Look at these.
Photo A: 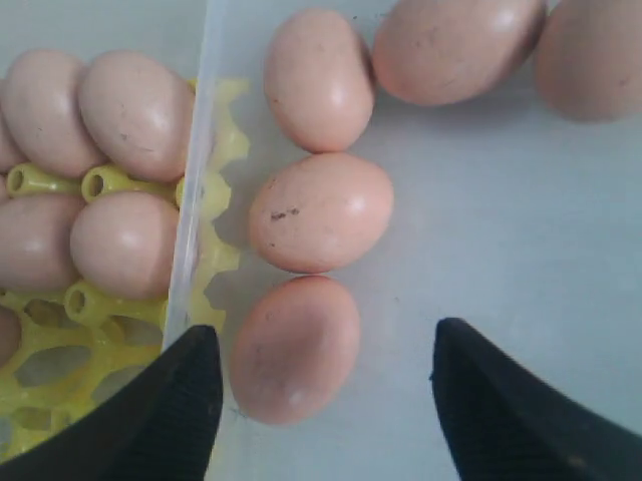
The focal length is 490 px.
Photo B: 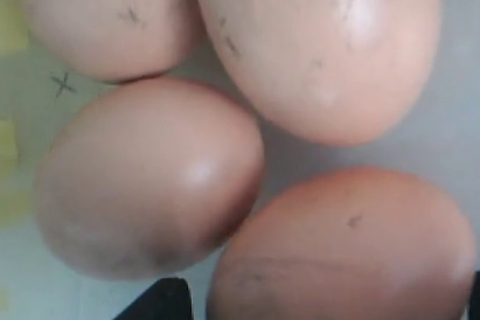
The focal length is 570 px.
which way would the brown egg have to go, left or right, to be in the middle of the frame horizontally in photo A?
Right

